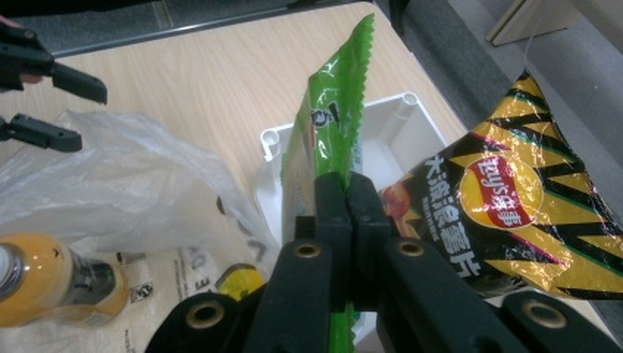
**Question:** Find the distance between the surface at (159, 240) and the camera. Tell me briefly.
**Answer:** Somewhere near 29.9 cm.

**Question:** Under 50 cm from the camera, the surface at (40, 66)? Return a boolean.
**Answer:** true

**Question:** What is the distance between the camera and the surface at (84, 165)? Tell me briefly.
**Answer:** Roughly 25.2 cm from the viewpoint.

